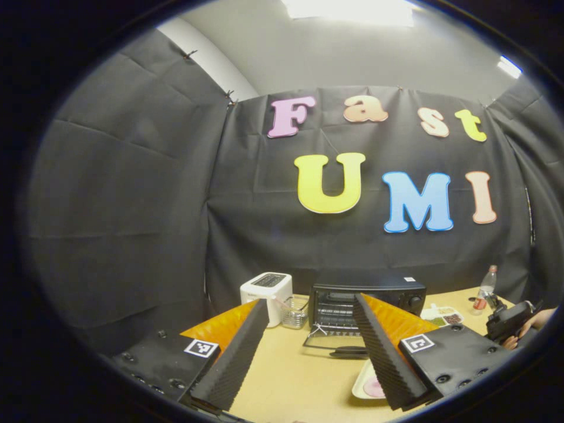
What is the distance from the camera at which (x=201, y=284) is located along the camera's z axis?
0.911 meters

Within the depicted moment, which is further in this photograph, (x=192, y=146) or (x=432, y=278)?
(x=192, y=146)

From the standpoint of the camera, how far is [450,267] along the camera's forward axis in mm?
615

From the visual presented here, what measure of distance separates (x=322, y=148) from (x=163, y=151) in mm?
834

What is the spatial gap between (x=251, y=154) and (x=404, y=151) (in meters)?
0.867

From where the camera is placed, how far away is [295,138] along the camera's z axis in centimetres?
100.5

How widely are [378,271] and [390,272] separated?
5.3 cm

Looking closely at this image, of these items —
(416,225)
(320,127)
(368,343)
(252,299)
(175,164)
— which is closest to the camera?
(368,343)

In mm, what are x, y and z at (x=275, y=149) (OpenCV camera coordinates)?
(-42, -404, 1029)

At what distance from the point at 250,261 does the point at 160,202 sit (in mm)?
582

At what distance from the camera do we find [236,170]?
1070 millimetres

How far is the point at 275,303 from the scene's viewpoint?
0.570 m

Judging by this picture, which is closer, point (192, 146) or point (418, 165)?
point (418, 165)

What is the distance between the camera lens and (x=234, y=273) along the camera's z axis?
3.308ft

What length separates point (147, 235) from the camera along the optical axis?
0.667 metres

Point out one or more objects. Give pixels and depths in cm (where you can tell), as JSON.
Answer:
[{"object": "oven", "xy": [336, 308]}, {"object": "toaster", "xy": [268, 288], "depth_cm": 57.4}, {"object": "table", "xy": [291, 376]}, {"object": "plate", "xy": [362, 384]}, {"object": "clear cup", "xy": [294, 315]}]

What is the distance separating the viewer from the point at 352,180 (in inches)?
33.19

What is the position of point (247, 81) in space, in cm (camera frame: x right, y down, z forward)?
(-60.5, -225.3, 219.3)
